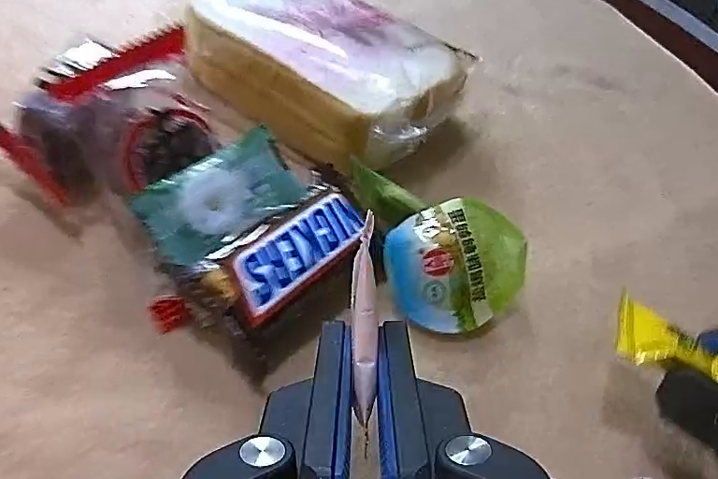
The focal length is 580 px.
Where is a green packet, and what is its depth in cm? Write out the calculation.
Location: (194, 211)
Endpoints: (197, 162), (239, 235)
Span in the image = √((239 − 197)² + (235 − 162)²) = 84 px
Real span ≈ 2.4 cm
Depth = focal length × real span / span in the image = 580 × 2.4 / 84 = 16.6 cm
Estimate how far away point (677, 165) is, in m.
0.296
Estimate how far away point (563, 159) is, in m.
0.268
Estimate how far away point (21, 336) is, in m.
0.134
